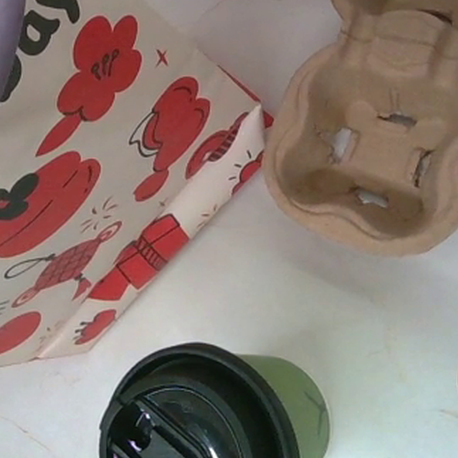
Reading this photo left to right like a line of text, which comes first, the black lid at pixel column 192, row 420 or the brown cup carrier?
The black lid

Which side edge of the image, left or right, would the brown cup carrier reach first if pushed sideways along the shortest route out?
Right

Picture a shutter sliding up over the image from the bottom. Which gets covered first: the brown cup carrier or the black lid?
The black lid

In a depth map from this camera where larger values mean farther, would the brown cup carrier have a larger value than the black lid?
Yes

